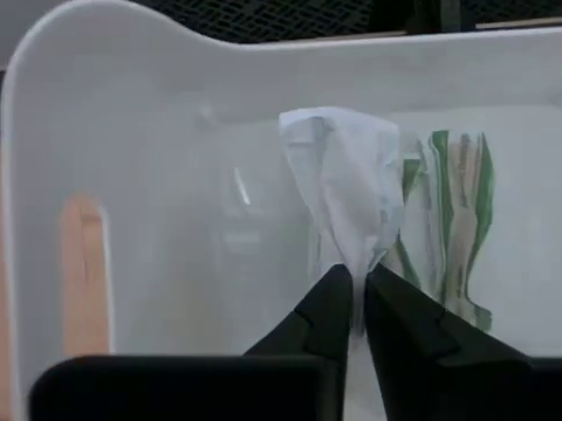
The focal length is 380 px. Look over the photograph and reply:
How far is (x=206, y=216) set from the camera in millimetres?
157

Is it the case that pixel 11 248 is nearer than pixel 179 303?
Yes

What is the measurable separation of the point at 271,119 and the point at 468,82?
7.7 cm

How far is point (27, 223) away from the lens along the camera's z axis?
0.088 meters

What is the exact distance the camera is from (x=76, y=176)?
4.07 inches

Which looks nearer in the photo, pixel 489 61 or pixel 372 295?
pixel 372 295

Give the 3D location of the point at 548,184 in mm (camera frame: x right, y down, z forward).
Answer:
(110, -11, 145)

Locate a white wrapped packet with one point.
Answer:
(344,181)

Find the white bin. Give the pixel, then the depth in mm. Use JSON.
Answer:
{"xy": [105, 139], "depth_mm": 115}

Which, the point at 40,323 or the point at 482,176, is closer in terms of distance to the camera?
the point at 40,323

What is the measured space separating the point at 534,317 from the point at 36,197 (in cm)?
17.3

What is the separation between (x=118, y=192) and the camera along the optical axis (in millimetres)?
124

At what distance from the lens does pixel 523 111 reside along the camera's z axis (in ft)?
0.480

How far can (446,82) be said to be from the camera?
134 millimetres

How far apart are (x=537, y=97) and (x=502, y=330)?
0.096 m

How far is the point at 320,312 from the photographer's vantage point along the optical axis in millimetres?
73

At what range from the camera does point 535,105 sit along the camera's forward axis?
0.146 meters

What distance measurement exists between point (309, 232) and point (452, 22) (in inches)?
3.59

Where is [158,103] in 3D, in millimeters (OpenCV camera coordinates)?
(-40, -35, 128)
